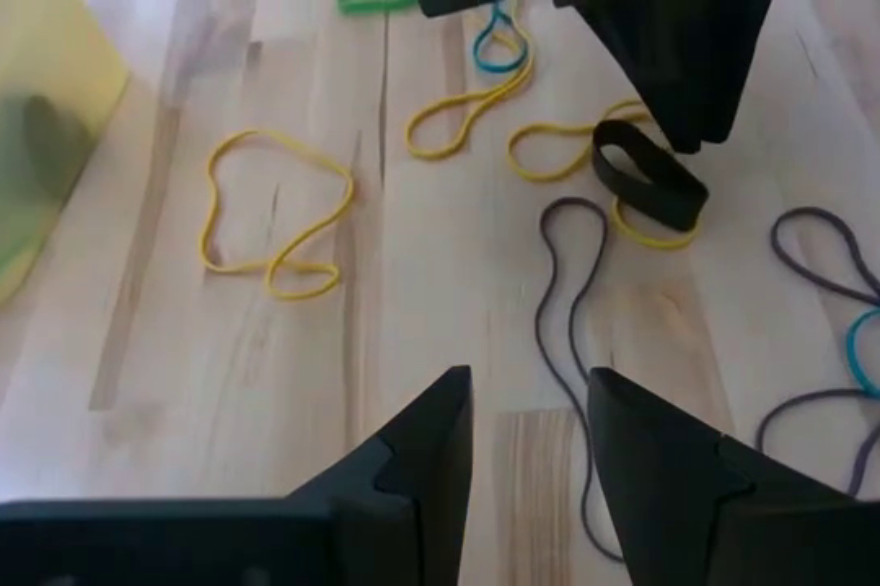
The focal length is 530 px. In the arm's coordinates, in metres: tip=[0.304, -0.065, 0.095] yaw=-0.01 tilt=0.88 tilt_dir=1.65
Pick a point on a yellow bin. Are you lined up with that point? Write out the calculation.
Yellow bin: pixel (43, 72)
Spot straight below the gripper: (541, 478)
Gap right in the picture ≈ -0.240 m
Gap up in the picture ≈ 0.193 m
Picture right, in the arm's axes = (cos(yaw), sin(yaw)) = (cos(-0.01), sin(-0.01)) = (1.000, -0.010)
Picture up, in the arm's axes = (-sin(yaw), cos(yaw)) = (0.010, 1.000)
Move = gap right * picture right + gap up * picture up = -0.240 * (1.000, -0.010) + 0.193 * (0.010, 1.000) = (-0.238, 0.195) m
New position = tip + move = (0.304, -0.065) + (-0.238, 0.195) = (0.066, 0.130) m
Length of the move = sqrt((-0.238)^2 + 0.195^2) = 0.308 m
Lined up (within 0.02 m)? 0.308 >= 0.02, so no
